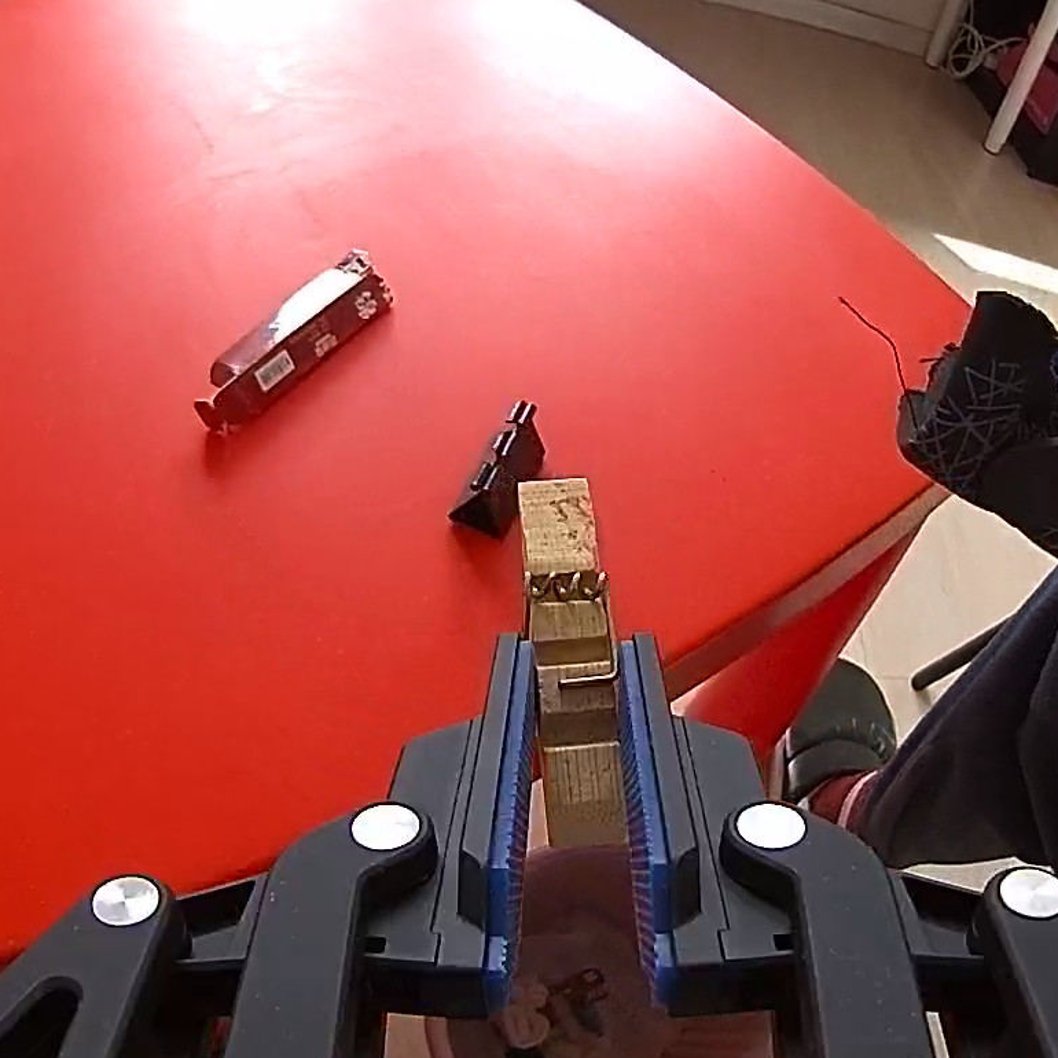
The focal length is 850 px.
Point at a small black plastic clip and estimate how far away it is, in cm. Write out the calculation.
Location: (515, 454)
Endpoints: (475, 529), (534, 423)
Size in pixels = √((534 - 475)² + (529 - 423)²) = 121 px
Real size ≈ 4.1 cm
Distance from the camera = focal length · real size / size in pixels = 850 · 4.1 / 121 = 28.8 cm
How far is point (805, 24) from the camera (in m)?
1.948
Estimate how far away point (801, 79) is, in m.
1.699
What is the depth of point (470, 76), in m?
0.476
